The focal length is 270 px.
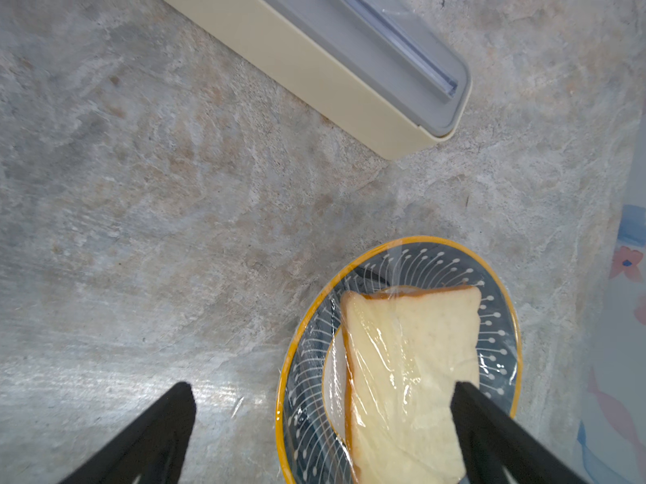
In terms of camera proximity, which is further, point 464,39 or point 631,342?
point 631,342

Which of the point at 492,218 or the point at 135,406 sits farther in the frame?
the point at 492,218

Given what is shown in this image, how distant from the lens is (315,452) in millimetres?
181

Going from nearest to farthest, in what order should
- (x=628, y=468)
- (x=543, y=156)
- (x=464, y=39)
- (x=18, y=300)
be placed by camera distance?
(x=18, y=300)
(x=464, y=39)
(x=543, y=156)
(x=628, y=468)

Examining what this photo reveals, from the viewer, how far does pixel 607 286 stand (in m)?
0.36

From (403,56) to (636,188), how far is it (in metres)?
0.41

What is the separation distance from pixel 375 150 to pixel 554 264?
0.833 feet

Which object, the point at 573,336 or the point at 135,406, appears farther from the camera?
the point at 573,336

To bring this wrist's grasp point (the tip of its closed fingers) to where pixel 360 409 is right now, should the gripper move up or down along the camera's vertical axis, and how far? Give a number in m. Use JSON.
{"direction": "down", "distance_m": 0.052}

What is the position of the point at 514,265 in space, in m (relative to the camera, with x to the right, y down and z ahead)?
(0.201, 0.023, 0.279)

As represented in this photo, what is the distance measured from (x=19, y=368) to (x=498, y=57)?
42.7 cm

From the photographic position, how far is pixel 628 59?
1.085 ft

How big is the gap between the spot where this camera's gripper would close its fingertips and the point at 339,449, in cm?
12.0

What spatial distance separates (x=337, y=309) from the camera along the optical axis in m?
0.18

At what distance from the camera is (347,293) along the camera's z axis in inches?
6.99

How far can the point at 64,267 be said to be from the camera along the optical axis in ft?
0.52

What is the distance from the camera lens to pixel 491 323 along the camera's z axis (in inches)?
8.93

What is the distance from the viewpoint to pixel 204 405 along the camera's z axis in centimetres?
18.5

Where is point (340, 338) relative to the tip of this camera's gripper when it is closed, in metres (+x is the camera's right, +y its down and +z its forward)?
(0.009, 0.009, 0.084)

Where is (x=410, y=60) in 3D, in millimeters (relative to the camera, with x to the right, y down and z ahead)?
(50, -97, 154)

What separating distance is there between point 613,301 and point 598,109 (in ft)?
0.75

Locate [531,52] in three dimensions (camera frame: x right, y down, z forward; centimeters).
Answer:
(21.6, -18.3, 27.6)

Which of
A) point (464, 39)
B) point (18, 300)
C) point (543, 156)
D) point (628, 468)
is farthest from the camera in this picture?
point (628, 468)

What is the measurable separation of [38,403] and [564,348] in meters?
0.47

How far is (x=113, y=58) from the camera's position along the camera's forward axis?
0.16m

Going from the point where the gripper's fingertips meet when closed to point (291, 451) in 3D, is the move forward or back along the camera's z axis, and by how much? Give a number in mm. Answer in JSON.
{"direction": "forward", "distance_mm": 78}

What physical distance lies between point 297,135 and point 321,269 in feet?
0.31
